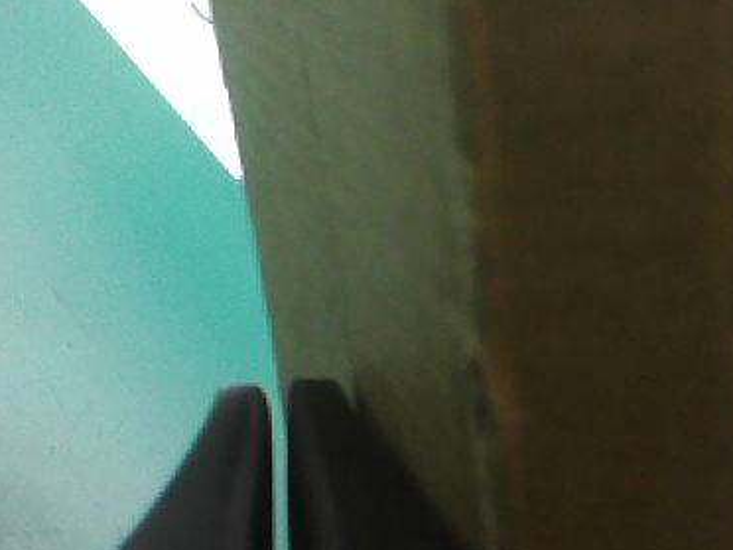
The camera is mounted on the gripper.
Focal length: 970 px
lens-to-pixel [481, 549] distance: 9 cm
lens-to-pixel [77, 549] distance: 48 cm
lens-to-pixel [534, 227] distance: 7 cm
